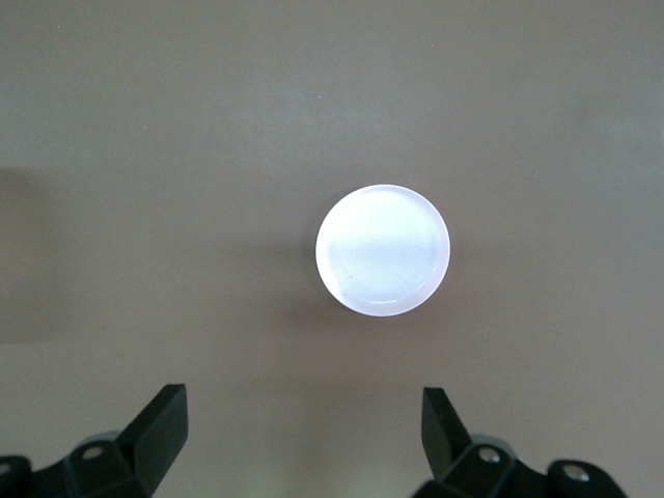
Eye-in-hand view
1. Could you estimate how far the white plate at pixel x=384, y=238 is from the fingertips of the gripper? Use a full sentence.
The white plate at pixel x=384, y=238 sits 16.3 inches from the gripper's fingertips.
